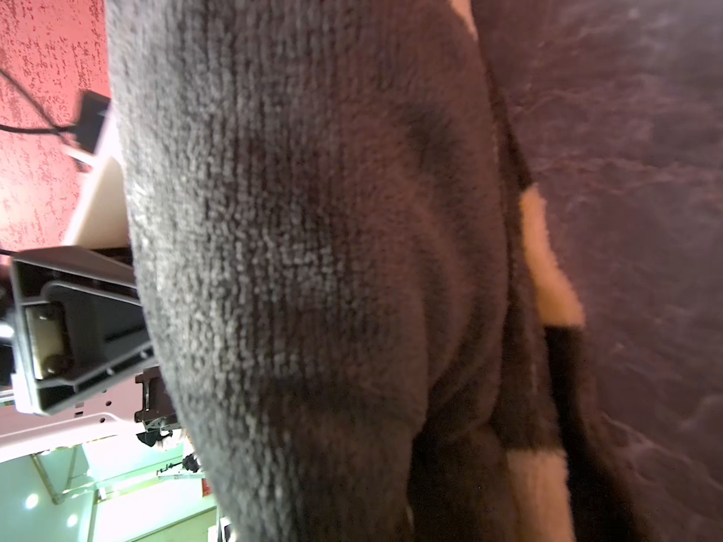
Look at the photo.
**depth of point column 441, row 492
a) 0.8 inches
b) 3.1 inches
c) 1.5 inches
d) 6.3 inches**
b) 3.1 inches

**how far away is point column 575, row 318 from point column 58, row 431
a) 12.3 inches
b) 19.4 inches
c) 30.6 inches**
b) 19.4 inches

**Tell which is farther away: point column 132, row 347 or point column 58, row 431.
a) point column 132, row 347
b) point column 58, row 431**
b) point column 58, row 431

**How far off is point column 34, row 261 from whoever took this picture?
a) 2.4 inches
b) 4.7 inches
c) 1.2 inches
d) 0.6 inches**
b) 4.7 inches

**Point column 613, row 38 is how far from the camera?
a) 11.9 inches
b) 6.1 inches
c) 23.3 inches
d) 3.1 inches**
d) 3.1 inches

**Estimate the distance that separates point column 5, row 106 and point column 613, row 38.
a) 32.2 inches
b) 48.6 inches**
a) 32.2 inches

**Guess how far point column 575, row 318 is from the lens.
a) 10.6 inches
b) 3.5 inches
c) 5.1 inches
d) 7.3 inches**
b) 3.5 inches

